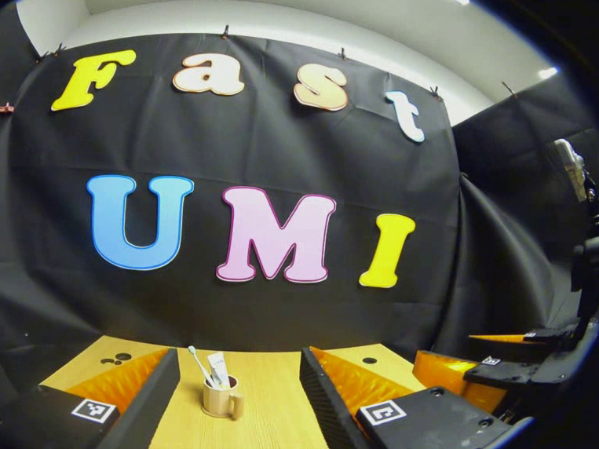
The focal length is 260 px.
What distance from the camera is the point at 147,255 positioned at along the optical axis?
612 millimetres

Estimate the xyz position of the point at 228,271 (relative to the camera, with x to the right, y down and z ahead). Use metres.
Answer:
(-0.208, 0.157, 0.705)

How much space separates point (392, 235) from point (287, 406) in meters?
0.704

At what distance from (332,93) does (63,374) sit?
1336 millimetres

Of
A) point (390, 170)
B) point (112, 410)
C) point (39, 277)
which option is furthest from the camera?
point (390, 170)

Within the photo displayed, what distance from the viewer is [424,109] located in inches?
37.46

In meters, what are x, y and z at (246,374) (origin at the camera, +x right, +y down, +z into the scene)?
(-0.136, 0.511, 0.622)

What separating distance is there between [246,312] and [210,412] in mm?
385

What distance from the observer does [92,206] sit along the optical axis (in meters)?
0.559

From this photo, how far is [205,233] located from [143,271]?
0.766 ft

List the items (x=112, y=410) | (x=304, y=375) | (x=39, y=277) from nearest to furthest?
(x=112, y=410)
(x=304, y=375)
(x=39, y=277)

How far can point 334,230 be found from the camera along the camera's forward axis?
81.3 cm

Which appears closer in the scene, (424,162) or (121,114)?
(121,114)

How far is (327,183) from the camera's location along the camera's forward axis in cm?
80.7

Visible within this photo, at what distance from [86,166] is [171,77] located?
0.451 meters

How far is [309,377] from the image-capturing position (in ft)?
0.395

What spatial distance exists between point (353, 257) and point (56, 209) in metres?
1.011

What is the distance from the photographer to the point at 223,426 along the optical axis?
355mm

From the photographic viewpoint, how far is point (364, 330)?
0.884 meters

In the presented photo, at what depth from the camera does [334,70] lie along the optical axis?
0.828 metres

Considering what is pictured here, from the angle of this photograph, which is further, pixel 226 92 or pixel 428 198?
pixel 428 198

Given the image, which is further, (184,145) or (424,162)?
(424,162)

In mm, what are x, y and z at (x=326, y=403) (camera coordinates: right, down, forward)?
(19, 92, 88)
